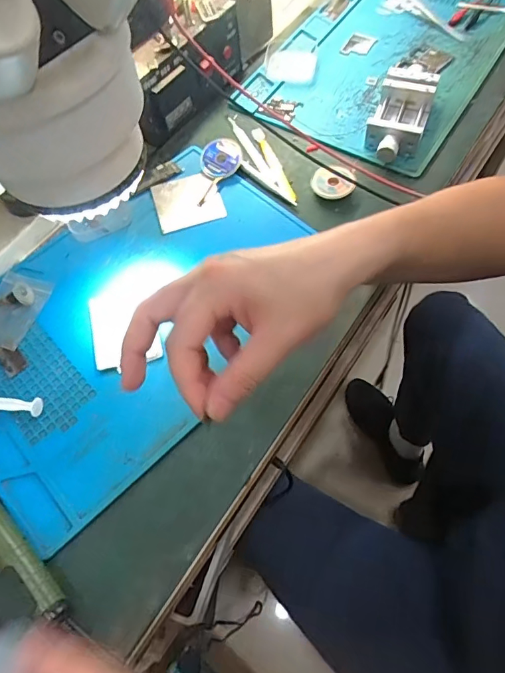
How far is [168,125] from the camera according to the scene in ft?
1.597

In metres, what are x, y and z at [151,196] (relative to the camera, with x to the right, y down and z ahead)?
(-0.107, -0.150, 0.481)

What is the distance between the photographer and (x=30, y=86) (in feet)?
0.623

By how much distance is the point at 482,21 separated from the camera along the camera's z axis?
0.531m

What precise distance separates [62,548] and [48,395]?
4.81 inches

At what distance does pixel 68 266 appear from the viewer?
447 mm

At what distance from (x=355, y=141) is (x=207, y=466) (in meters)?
0.374

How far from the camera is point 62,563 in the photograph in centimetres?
32.5

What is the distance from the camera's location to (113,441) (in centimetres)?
36.4

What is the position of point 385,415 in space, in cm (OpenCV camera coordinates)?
(31.3, 18.4, 105.0)

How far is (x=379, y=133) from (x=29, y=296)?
0.381 metres

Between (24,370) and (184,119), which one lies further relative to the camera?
(184,119)

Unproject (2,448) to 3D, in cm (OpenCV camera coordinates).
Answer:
(-19.9, 8.9, 36.7)

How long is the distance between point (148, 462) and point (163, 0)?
37.9cm

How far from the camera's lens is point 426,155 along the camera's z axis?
46.4 centimetres

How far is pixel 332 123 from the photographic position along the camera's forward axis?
506 mm

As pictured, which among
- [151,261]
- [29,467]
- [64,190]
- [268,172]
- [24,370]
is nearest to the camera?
[64,190]

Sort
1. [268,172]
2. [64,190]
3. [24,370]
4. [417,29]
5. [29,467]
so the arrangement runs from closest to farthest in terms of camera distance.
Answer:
[64,190] → [29,467] → [24,370] → [268,172] → [417,29]

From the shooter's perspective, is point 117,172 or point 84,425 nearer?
point 117,172

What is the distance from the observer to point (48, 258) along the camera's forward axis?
44.9 centimetres

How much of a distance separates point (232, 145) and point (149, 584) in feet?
1.362

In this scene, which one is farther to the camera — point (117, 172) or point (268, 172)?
point (268, 172)

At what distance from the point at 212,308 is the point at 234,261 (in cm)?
2.9
